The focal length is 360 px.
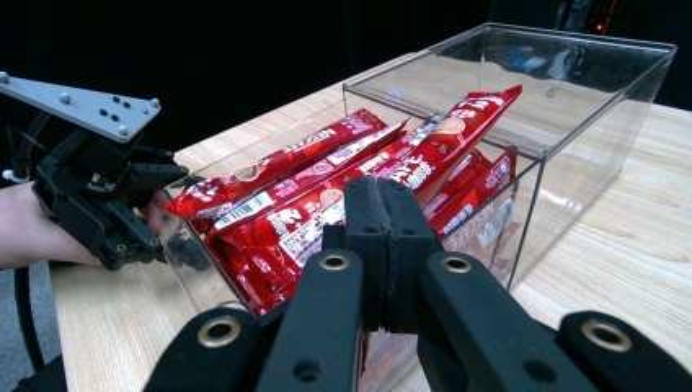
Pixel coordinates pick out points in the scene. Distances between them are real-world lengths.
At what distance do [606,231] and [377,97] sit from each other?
204mm

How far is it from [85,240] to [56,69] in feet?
2.730

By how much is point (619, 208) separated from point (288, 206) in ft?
0.909

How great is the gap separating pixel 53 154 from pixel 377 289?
10.03 inches

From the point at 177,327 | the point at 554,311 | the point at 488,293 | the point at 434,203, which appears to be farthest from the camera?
the point at 177,327

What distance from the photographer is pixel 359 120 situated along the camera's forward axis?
0.801ft

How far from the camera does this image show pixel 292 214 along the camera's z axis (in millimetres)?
166

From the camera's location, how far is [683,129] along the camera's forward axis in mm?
363

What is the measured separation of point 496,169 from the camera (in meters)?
0.188

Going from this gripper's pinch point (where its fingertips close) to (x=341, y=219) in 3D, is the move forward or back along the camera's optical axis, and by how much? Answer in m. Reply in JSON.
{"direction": "forward", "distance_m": 0.048}

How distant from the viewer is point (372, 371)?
0.173 m

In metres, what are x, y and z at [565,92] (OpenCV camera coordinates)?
(0.197, -0.092, 0.315)

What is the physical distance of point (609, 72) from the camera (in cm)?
28.0

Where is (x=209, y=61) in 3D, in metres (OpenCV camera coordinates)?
(-0.384, -0.381, 1.001)

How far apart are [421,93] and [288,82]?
937mm

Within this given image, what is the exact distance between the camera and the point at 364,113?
25.8 centimetres

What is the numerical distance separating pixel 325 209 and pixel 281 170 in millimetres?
56

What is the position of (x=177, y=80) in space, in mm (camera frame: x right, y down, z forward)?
(-464, -317, 974)

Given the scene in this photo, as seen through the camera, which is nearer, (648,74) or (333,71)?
(648,74)

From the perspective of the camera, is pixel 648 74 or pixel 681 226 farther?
pixel 681 226

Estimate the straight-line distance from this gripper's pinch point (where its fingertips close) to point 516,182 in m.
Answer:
0.098

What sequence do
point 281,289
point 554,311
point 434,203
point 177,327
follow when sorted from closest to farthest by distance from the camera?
point 281,289 < point 434,203 < point 554,311 < point 177,327

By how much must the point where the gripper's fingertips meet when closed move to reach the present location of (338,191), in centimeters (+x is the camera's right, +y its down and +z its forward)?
(-1.2, -0.8, 6.4)

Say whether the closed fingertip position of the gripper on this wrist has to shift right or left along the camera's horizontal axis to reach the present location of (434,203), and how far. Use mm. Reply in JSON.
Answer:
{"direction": "right", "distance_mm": 36}

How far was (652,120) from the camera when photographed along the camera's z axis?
0.383 meters

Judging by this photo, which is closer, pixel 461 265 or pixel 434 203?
pixel 461 265

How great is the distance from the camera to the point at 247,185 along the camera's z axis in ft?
0.648
